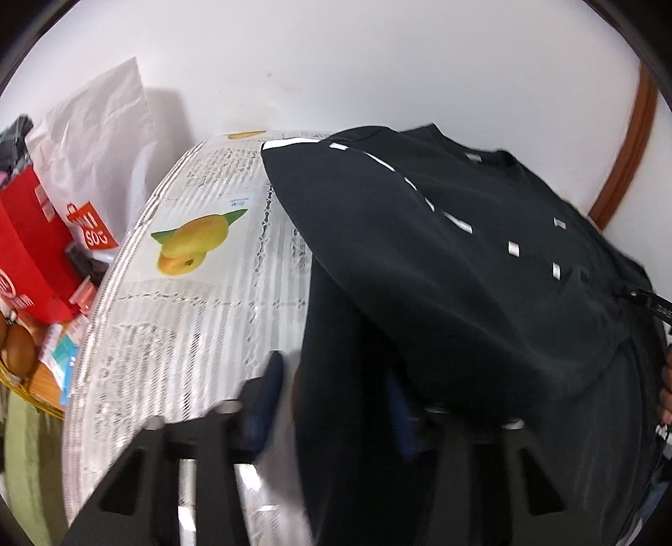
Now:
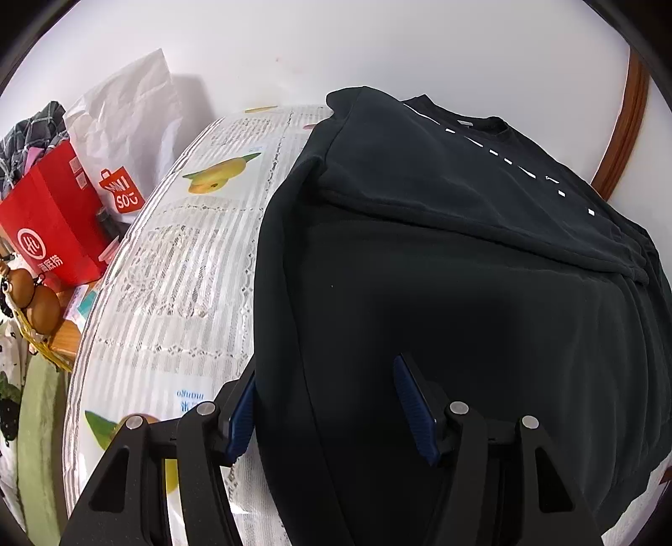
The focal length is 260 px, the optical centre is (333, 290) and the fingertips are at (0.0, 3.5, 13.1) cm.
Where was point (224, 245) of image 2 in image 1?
[209, 364]
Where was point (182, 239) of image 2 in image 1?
[155, 346]
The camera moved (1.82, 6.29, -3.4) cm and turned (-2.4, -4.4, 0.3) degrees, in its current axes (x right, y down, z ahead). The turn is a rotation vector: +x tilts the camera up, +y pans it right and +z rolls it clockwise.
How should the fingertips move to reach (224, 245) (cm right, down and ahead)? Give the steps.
In image 1: (209, 364)
Lens distortion: too large to triangulate
Depth by eye ≈ 15.9 cm
Right of the camera ≈ -7.2 cm
Down from the camera ≈ -2.9 cm
From the fingertips = (right, down, depth) - fingertips = (-7.2, -2.9, 15.9) - (0.0, 3.5, 13.1) = (-7.2, -6.4, 2.8) cm
Between the fingers? no
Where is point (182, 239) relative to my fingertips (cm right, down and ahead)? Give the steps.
In image 1: (155, 346)
Lens distortion: too large to triangulate
Depth by eye ≈ 16.3 cm
Right of the camera ≈ -11.0 cm
Down from the camera ≈ -3.7 cm
From the fingertips = (right, down, depth) - fingertips = (-11.0, -3.7, 16.3) - (0.0, 3.5, 13.1) = (-11.0, -7.2, 3.2) cm
Between the fingers? no
